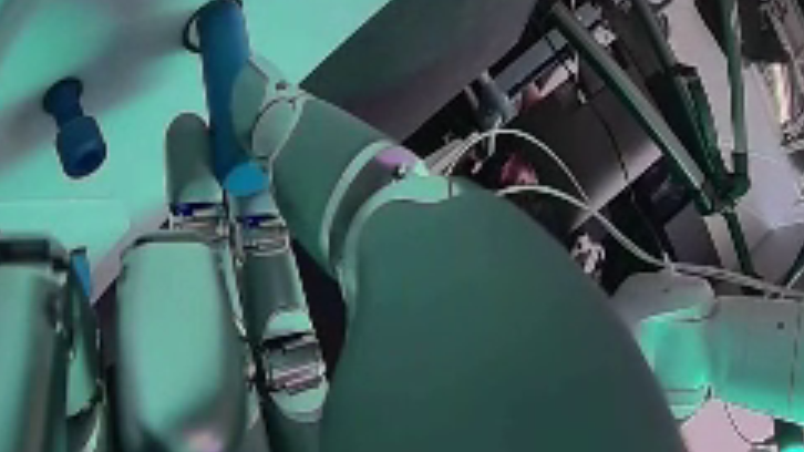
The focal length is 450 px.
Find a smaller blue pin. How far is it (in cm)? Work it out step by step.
Pixel: (78, 137)
Edge pixels: (60, 84), (90, 175)
Span in pixels = √((90 − 60)² + (175 − 84)²) = 96 px
Actual span ≈ 2.3 cm
Depth = focal length × actual span / span in pixels = 450 × 2.3 / 96 = 10.8 cm
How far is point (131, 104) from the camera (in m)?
0.138
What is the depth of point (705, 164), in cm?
53.3
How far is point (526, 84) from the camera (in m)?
1.257
